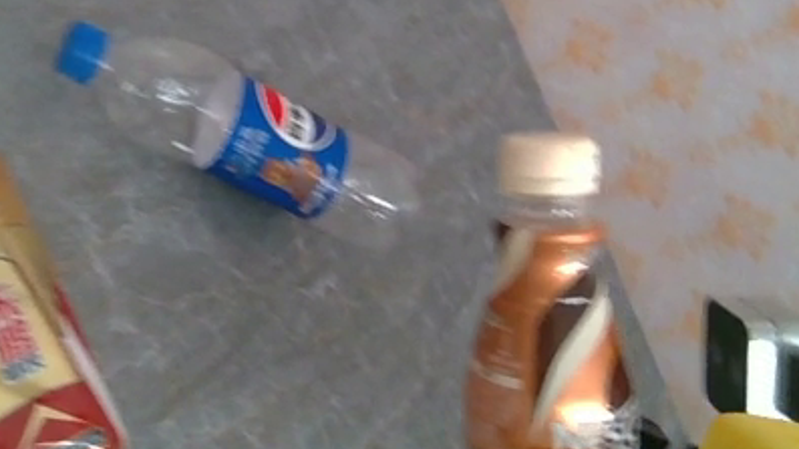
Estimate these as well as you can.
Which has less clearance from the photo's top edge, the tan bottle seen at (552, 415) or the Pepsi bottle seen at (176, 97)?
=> the Pepsi bottle
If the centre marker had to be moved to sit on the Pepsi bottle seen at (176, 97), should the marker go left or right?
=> left
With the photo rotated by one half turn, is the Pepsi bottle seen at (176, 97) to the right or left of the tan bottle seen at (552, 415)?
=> right
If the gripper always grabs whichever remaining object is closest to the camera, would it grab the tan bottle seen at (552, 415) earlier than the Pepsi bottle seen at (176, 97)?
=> yes
